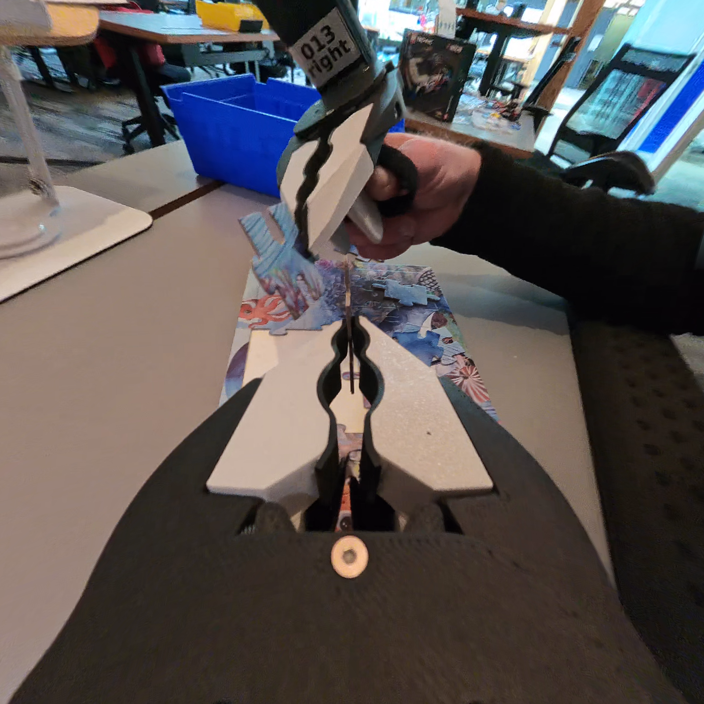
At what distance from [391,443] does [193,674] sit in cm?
5.0

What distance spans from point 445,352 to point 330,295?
0.428 feet

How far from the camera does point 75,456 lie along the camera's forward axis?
0.596ft

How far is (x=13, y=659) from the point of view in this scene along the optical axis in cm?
12.8

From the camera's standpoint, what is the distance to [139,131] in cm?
235.2

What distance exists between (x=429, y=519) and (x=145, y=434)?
207 millimetres

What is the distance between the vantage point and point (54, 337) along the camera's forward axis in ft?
0.773

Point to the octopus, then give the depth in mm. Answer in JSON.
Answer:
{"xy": [263, 310], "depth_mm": 283}

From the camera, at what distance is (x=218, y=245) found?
345 millimetres

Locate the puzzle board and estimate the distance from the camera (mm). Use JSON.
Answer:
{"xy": [403, 304], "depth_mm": 316}

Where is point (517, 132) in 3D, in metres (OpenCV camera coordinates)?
(0.804, -1.067, 1.434)

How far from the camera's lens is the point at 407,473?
0.217 feet

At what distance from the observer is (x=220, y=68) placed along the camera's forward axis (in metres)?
3.841

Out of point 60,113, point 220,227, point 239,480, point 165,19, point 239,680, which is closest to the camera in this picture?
point 239,680

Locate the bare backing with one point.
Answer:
(282, 354)

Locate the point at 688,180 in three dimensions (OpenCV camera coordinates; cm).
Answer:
(373.1, -190.3, 327.9)

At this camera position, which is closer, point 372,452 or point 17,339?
point 372,452

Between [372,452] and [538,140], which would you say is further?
[538,140]

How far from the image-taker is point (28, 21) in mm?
231

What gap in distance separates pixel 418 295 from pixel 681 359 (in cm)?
25.4
